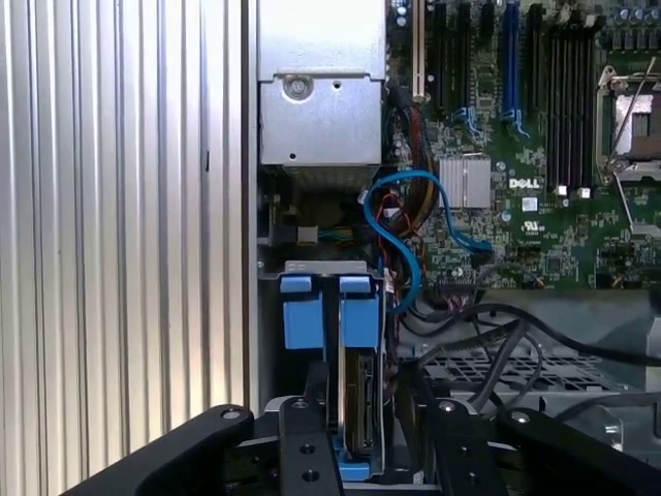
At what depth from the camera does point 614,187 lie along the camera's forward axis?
355 mm

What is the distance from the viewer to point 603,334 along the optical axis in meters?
0.371

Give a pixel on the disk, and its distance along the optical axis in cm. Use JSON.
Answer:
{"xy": [358, 408], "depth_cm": 23.1}

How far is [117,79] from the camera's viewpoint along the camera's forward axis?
1.191 feet

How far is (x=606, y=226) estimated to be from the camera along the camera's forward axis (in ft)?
1.177

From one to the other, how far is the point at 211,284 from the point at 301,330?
0.173 m

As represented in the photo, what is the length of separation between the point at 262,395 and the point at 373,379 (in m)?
0.063

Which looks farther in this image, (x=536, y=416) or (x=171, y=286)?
(x=171, y=286)

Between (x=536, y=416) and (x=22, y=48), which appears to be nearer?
(x=536, y=416)

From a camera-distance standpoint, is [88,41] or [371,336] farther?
[88,41]

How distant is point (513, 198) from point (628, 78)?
0.143 metres

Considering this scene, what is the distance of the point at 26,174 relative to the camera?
14.37 inches

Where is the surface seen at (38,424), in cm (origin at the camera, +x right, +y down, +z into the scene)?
(-26.6, 15.6, 36.9)

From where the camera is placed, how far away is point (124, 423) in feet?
1.217

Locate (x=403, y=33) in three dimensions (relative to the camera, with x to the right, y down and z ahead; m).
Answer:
(0.062, -0.186, 0.344)

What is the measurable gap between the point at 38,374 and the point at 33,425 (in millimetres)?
45

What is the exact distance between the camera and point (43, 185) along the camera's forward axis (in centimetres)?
36.5

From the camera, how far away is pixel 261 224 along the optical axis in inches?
8.90
